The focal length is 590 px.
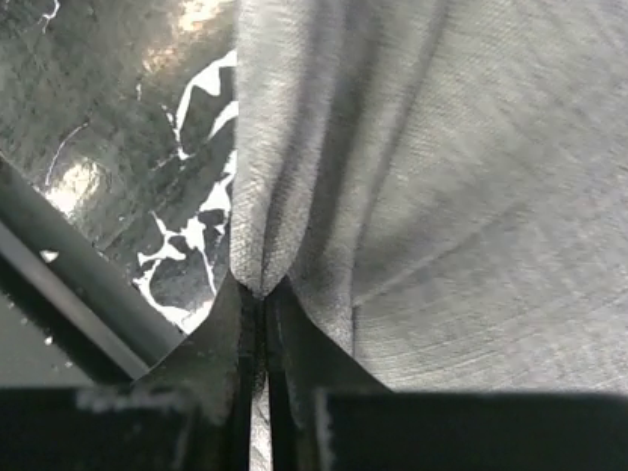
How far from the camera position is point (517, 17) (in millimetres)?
119

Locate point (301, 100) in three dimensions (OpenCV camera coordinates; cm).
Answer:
(-0.3, -2.9, 12.5)

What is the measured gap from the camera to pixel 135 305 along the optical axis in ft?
0.600

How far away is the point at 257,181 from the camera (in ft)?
0.424

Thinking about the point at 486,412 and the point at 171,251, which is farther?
the point at 171,251

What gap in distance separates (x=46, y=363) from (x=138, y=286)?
0.182ft

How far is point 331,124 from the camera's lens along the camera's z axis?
0.131 metres

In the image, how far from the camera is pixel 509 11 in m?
0.119

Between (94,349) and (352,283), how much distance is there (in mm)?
100

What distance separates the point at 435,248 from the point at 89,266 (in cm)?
10.7

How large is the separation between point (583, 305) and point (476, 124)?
0.161ft

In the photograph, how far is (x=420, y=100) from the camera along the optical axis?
0.425 feet

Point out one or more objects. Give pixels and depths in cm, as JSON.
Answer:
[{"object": "napkin", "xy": [504, 139], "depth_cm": 12.9}]

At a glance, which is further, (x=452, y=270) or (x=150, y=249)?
(x=150, y=249)

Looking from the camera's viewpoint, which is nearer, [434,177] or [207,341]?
[207,341]

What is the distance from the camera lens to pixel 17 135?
16.5 cm

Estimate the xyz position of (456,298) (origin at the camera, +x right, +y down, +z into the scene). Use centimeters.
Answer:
(3.4, 1.5, 14.7)

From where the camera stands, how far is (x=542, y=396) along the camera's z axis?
3.5cm
